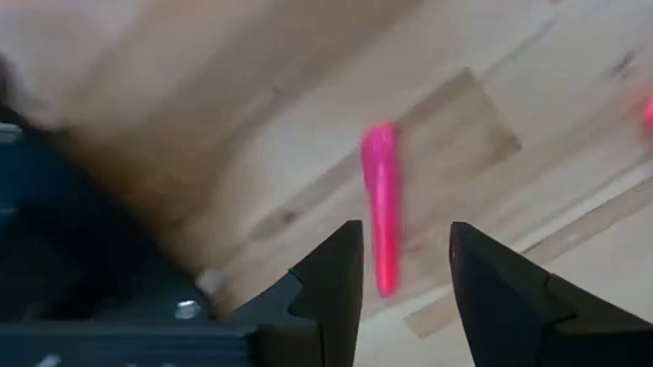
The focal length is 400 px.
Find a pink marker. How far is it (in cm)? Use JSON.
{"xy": [380, 201], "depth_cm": 18.4}
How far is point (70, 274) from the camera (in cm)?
17.4
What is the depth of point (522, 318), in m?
0.067
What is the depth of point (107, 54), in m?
0.171
